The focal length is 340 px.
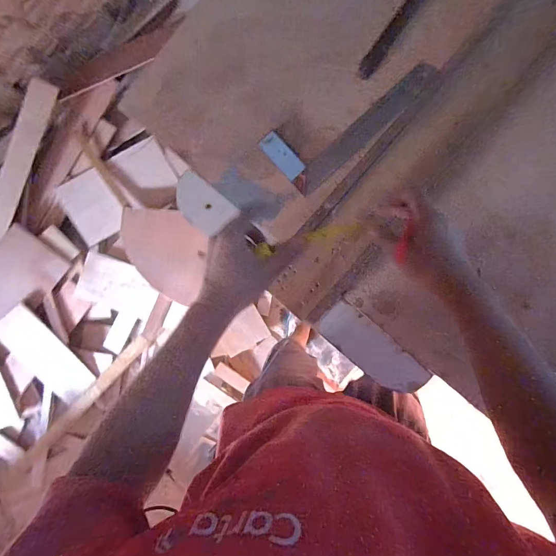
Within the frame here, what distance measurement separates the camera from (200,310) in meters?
0.404

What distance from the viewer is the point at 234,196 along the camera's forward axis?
0.591 meters

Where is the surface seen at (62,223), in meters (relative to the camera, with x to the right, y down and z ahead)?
(-0.832, -0.218, 1.389)

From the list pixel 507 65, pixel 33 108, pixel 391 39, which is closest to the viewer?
pixel 507 65

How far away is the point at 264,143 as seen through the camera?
57.2cm

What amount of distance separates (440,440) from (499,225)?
805 mm

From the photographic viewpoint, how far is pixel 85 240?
4.597 ft

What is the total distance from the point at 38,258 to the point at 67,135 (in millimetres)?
480

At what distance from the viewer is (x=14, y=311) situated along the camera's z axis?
1.398m

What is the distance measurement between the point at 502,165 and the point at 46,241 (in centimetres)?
151.9

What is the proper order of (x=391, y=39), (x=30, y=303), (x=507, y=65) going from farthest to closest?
(x=30, y=303)
(x=391, y=39)
(x=507, y=65)

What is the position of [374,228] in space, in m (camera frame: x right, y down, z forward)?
(0.164, -0.086, 0.560)

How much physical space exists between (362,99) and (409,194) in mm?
187

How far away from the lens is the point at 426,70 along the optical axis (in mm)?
544

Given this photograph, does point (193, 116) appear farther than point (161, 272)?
No

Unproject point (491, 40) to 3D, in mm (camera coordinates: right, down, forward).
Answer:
(350, -389, 511)

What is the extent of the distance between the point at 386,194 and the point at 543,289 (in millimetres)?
293

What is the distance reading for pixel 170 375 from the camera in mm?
379

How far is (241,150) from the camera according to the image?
1.947 ft

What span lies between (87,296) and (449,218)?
1.372 meters

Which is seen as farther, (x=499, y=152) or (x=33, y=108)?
(x=33, y=108)

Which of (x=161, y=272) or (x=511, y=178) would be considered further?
(x=161, y=272)

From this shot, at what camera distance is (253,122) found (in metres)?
0.593
